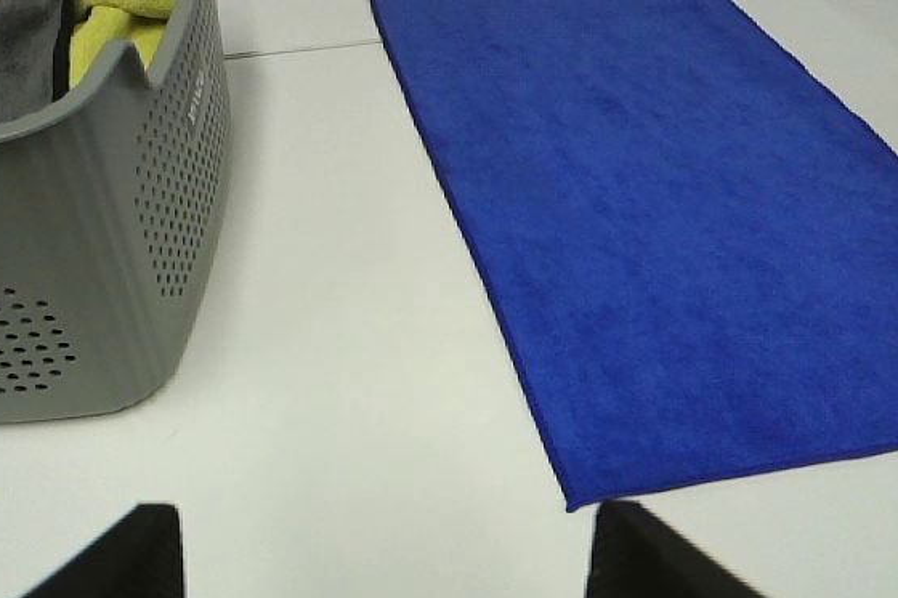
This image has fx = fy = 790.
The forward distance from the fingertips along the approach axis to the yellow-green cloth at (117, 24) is 0.401 metres.
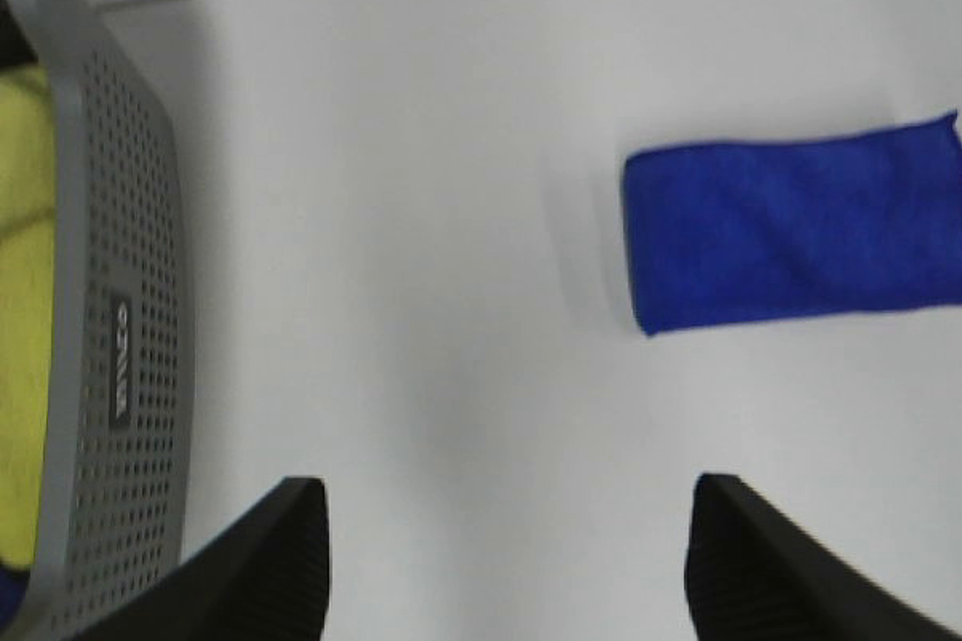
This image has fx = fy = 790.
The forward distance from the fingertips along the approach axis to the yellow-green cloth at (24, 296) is 0.191 metres.
